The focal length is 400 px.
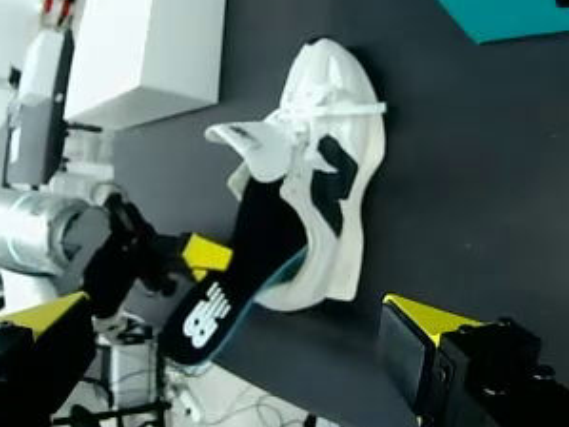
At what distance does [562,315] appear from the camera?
27.8 cm

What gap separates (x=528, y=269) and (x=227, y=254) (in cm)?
26.9

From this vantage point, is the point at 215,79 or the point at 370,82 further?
the point at 215,79

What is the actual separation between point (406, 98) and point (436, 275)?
0.587ft

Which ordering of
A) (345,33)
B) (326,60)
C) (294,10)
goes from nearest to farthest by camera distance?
(326,60) < (345,33) < (294,10)

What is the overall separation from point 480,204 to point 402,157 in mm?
97

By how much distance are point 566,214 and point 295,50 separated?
38.2cm

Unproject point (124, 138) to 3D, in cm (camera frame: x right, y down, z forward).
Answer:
(-36.1, -16.6, 85.0)

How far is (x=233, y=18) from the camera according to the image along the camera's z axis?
1.953 ft

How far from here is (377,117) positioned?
1.294ft

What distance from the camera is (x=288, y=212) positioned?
38.0cm

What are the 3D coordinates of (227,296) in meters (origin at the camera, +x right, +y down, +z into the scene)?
(-0.047, 0.071, 0.334)

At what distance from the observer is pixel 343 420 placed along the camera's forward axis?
42.4 cm

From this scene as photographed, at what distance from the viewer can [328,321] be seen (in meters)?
0.449

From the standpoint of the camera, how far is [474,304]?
0.336 metres

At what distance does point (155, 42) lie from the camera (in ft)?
1.685

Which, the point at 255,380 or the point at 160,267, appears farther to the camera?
the point at 255,380

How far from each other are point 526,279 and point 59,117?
1704 mm

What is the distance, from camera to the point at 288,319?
1.605 feet

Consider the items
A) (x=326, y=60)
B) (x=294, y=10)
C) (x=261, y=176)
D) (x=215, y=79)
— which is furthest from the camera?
(x=215, y=79)

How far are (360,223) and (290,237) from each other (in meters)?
0.092

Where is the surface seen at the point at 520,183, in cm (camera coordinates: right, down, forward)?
(20.9, -1.9, 31.1)
